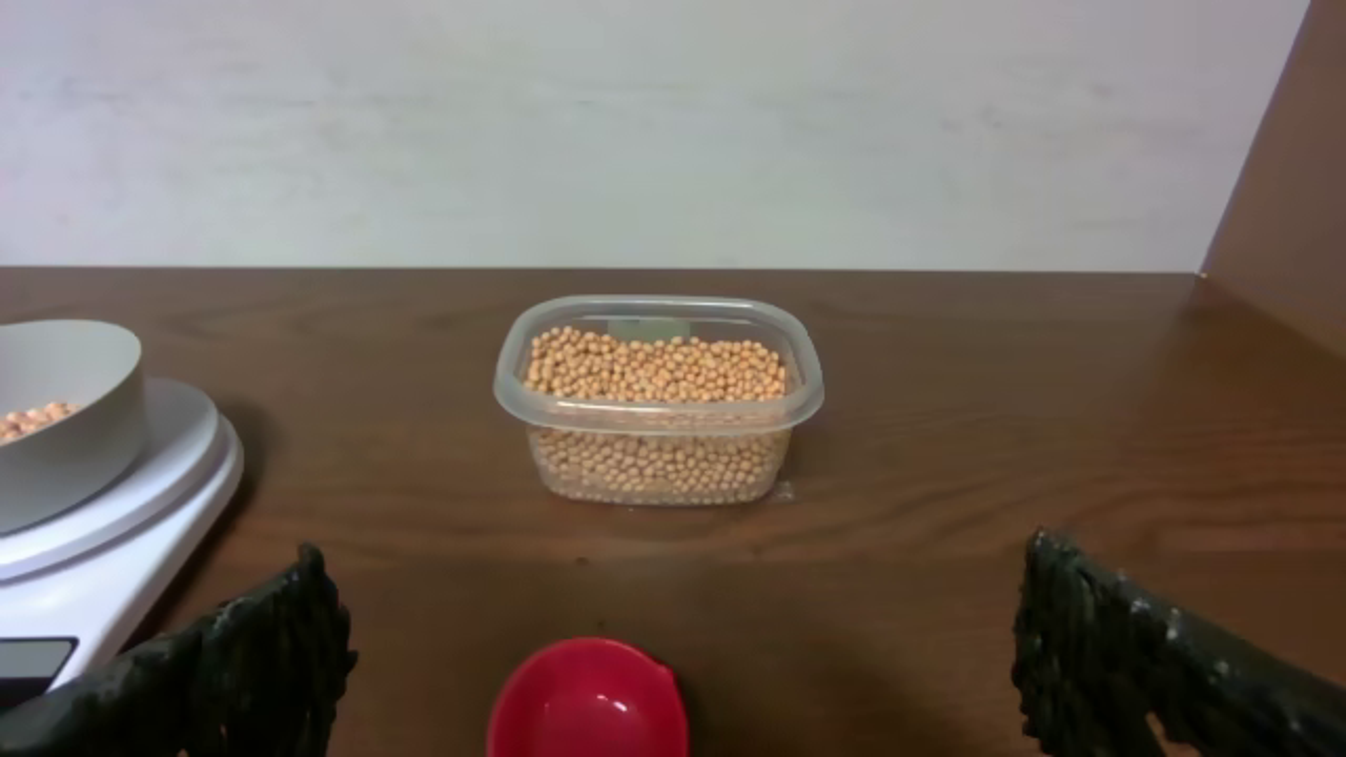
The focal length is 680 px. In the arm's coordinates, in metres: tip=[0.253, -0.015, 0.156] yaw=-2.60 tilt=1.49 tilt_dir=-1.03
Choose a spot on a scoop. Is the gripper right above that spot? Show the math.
Scoop: pixel (585, 703)
Going straight down, the gripper lands: below the picture
Error right in the picture ≈ -0.027 m
Error up in the picture ≈ 0.086 m
Picture right, in the arm's axes = (cos(yaw), sin(yaw)) = (cos(-2.60), sin(-2.60)) = (-0.857, -0.516)
Picture up, in the arm's axes = (-sin(yaw), cos(yaw)) = (0.516, -0.857)
Move = error right × picture right + error up × picture up = -0.027 × (-0.857, -0.516) + 0.086 × (0.516, -0.857) = (0.068, -0.060) m
New position = tip + move = (0.253, -0.015) + (0.068, -0.060) = (0.321, -0.075) m
Distance to move = √(0.068² + (-0.060)²) = 0.091 m
Lined up (within 0.02 m)? 0.091 ≥ 0.02, so no
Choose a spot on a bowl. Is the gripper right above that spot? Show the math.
Bowl: pixel (68, 358)
Going straight down, the gripper lands: below the picture
Error right in the picture ≈ -0.285 m
Error up in the picture ≈ 0.217 m
Picture right, in the arm's axes = (cos(yaw), sin(yaw)) = (cos(-2.60), sin(-2.60)) = (-0.857, -0.516)
Picture up, in the arm's axes = (-sin(yaw), cos(yaw)) = (0.516, -0.857)
Move = error right × picture right + error up × picture up = -0.285 × (-0.857, -0.516) + 0.217 × (0.516, -0.857) = (0.356, -0.039) m
New position = tip + move = (0.253, -0.015) + (0.356, -0.039) = (0.609, -0.054) m
Distance to move = √(0.356² + (-0.039)²) = 0.358 m
Lined up (within 0.02 m)? 0.358 ≥ 0.02, so no
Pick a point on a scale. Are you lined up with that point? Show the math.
Scale: pixel (91, 564)
Going straight down, the gripper lands: below the picture
Error right in the picture ≈ -0.231 m
Error up in the picture ≈ 0.133 m
Picture right, in the arm's axes = (cos(yaw), sin(yaw)) = (cos(-2.60), sin(-2.60)) = (-0.857, -0.516)
Picture up, in the arm's axes = (-sin(yaw), cos(yaw)) = (0.516, -0.857)
Move = error right × picture right + error up × picture up = -0.231 × (-0.857, -0.516) + 0.133 × (0.516, -0.857) = (0.267, 0.005) m
New position = tip + move = (0.253, -0.015) + (0.267, 0.005) = (0.520, -0.010) m
Distance to move = √(0.267² + 0.005²) = 0.267 m
Lined up (within 0.02 m)? 0.267 ≥ 0.02, so no
